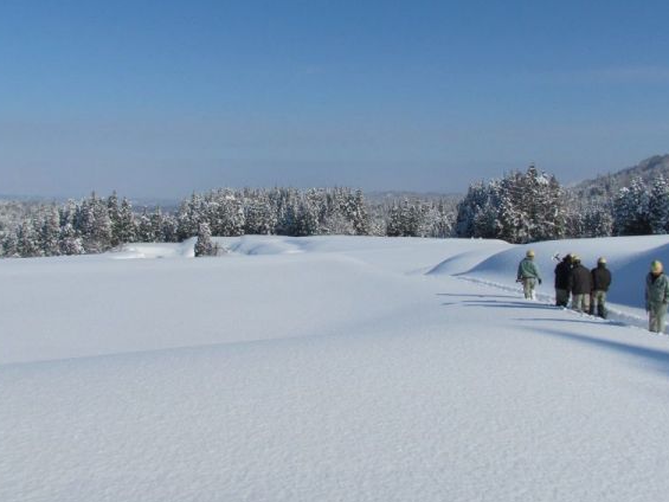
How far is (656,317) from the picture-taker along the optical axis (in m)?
14.0

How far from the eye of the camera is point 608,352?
33.7 feet

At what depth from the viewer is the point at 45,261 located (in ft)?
126

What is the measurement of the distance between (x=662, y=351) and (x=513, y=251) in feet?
75.7

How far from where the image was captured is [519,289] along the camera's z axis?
24.2 m

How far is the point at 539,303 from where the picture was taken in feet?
61.4

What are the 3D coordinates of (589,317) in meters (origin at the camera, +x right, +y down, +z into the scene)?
(6.56, 1.72, 15.30)

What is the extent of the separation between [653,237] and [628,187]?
36342 mm

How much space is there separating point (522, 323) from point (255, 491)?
9.97 metres

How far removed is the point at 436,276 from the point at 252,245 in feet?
164

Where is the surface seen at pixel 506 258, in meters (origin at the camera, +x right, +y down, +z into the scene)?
(9.59, 0.43, 33.27)

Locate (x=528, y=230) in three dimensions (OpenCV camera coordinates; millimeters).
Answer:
(21955, -2325, 67326)

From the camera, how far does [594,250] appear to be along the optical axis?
31.0 m

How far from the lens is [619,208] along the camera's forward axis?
6571 cm

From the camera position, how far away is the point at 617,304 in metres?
20.9

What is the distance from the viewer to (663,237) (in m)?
34.5

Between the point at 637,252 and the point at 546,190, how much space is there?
136 ft
